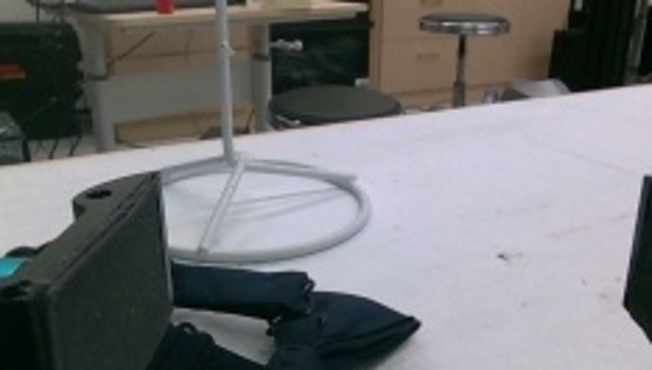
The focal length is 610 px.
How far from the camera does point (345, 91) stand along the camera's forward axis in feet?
5.022

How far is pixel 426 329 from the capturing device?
23.5 cm

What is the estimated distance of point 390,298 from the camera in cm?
25.7

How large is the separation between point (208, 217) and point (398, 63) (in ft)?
9.301

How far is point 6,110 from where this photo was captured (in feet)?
8.374

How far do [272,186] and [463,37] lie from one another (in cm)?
192.9

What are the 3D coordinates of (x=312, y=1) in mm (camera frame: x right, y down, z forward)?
(-40, -532, 1761)

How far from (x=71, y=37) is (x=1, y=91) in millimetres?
356

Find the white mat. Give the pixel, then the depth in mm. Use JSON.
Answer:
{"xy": [527, 264], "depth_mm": 284}

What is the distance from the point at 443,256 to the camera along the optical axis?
0.292m

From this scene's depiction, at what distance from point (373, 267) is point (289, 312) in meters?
0.074

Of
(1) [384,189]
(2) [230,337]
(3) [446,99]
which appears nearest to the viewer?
(2) [230,337]

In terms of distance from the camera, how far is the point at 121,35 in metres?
2.566

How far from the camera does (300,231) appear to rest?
316 mm

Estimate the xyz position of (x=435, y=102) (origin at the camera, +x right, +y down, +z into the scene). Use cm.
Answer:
(58.7, -44.3, 325.2)

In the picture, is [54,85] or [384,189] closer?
[384,189]

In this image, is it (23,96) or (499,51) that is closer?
(23,96)

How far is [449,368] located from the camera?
0.213 metres
